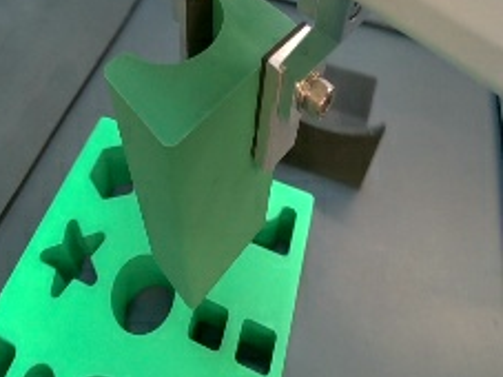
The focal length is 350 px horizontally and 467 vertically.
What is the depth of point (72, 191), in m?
0.329
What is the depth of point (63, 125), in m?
0.433
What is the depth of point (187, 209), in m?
0.123
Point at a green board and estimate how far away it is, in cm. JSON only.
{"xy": [58, 340], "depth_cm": 26.8}
